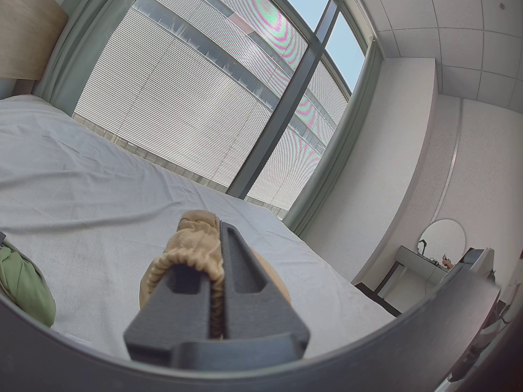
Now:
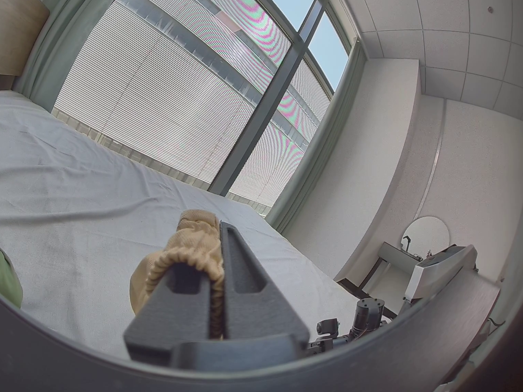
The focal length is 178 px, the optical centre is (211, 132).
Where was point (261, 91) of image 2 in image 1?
[276, 93]
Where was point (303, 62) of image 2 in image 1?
[320, 63]
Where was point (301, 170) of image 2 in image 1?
[320, 173]
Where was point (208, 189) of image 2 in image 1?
[227, 192]
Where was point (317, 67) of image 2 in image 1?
[334, 68]
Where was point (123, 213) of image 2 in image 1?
[149, 218]
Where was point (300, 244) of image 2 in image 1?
[318, 247]
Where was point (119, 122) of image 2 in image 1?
[140, 126]
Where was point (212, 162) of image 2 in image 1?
[227, 164]
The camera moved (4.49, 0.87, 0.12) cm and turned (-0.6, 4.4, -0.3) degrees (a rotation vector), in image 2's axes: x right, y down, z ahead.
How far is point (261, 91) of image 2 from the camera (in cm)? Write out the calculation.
Same point in image 1: (276, 93)
Lens distortion: small
Without the rotation = (276, 93) rotated by (0.6, -4.4, 0.3) degrees = (261, 92)
Parallax in y = 92 - 91 = 1 px, too small to triangulate
Depth by eye ≈ 156.8 cm
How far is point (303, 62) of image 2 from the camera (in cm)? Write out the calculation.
Same point in image 1: (320, 63)
Lens distortion: too large to triangulate
Depth by eye ≈ 168.7 cm
